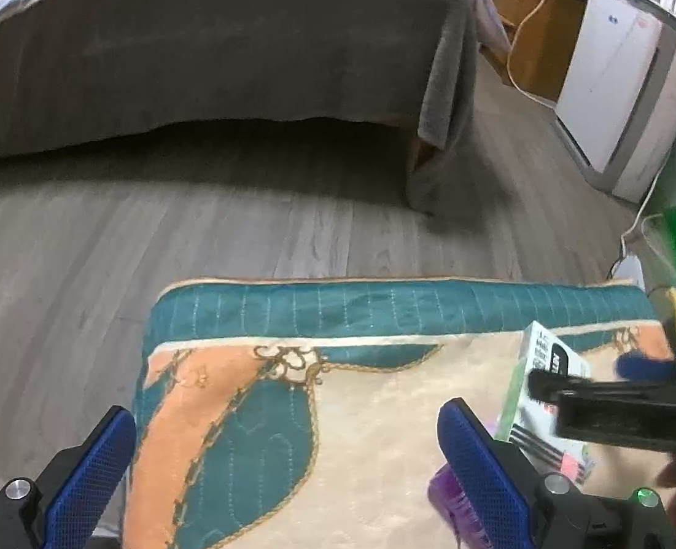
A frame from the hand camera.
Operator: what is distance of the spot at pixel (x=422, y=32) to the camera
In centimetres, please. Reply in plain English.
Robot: It's roughly 51.7cm from the lens.
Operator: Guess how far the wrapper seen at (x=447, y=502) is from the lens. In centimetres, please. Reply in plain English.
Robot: 20.1cm or so.
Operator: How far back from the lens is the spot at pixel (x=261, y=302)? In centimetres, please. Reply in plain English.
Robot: The camera is 28.3cm from the spot at pixel (x=261, y=302).
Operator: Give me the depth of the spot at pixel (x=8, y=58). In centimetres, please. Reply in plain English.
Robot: Somewhere near 52.0cm.
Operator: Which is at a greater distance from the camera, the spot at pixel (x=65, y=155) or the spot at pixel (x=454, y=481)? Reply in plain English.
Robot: It would be the spot at pixel (x=65, y=155).
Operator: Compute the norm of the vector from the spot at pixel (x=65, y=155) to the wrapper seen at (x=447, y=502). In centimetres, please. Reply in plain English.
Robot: Close to 111.3cm.
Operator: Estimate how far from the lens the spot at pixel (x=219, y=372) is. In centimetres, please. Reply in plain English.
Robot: Somewhere near 24.7cm.
